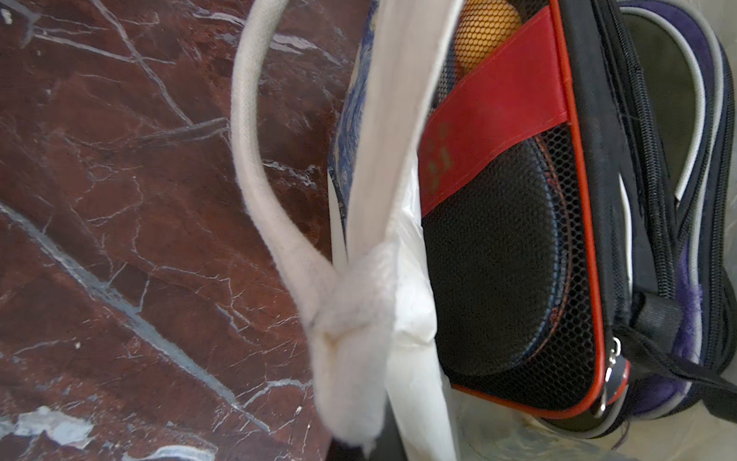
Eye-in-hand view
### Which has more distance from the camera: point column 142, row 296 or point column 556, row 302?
Point column 142, row 296

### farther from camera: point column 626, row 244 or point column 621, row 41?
Point column 621, row 41

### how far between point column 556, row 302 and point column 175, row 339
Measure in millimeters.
205 millimeters

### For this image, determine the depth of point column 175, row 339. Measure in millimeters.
192 millimeters

